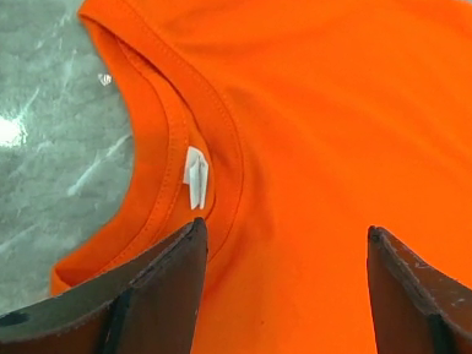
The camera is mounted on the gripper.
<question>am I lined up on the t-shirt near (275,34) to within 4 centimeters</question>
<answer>no</answer>
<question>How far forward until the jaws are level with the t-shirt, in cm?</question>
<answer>19.3 centimeters</answer>
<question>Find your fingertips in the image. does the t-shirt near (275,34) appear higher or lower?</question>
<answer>higher</answer>
